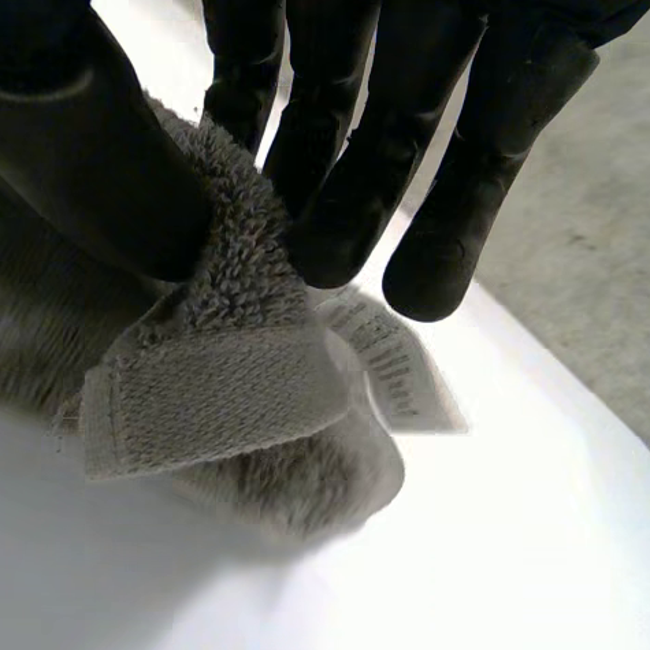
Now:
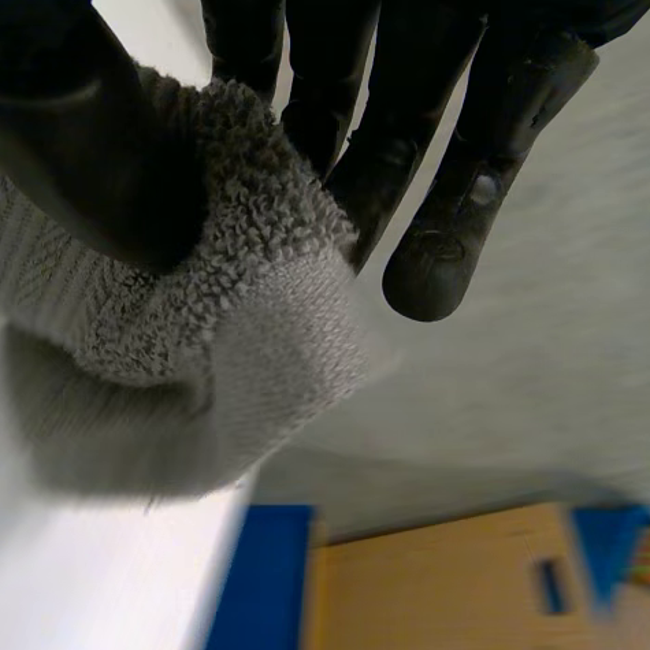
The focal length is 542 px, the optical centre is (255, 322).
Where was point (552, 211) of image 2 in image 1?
out of view
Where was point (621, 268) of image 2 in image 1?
out of view
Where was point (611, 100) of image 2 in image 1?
out of view
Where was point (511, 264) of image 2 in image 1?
out of view
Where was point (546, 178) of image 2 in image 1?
out of view
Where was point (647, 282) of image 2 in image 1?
out of view
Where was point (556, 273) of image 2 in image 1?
out of view
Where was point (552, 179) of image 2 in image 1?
out of view
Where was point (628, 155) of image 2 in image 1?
out of view
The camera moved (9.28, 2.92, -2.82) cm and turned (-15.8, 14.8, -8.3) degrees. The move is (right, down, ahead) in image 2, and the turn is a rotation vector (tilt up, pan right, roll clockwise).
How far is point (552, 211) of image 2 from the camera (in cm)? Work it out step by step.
Match in image 1: out of view, so can't triangulate
Depth by eye ≈ 63.4 cm
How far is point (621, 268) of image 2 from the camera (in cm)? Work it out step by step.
Match in image 1: out of view, so can't triangulate
Depth by eye ≈ 64.4 cm
